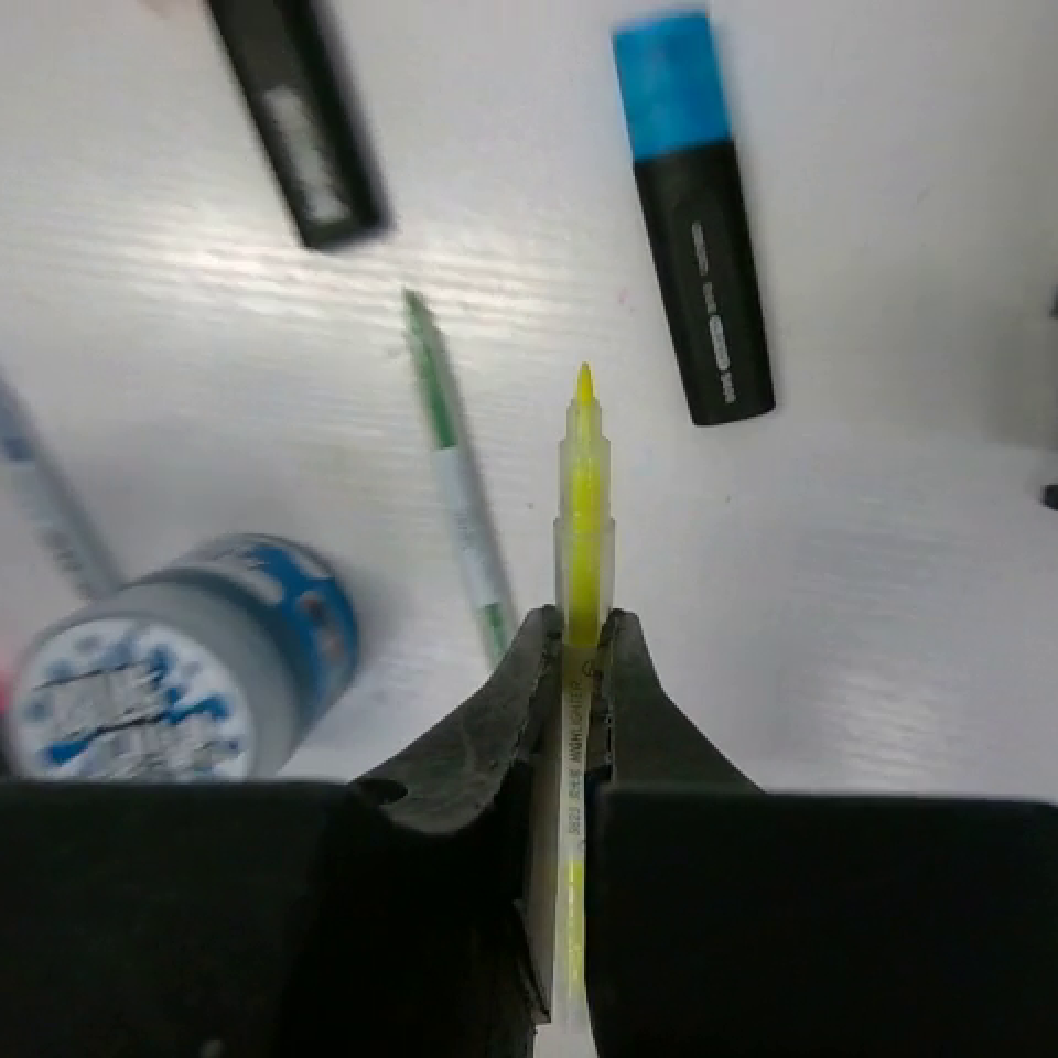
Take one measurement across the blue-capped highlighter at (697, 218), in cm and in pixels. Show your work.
Real size ≈ 2.5 cm
Endpoints: (648, 227), (744, 210)
Size in pixels = √((744 − 648)² + (227 − 210)²) = 97 px
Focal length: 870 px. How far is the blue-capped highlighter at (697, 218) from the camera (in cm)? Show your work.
Distance from the camera = focal length × real size ÷ size in pixels = 870 × 2.5 ÷ 97 = 22.4 cm
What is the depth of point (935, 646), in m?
0.263
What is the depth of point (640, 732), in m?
0.091
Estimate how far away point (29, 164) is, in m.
0.244
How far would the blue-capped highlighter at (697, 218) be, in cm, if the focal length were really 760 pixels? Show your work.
Distance from the camera = focal length × real size ÷ size in pixels = 760 × 2.5 ÷ 97 = 19.6 cm
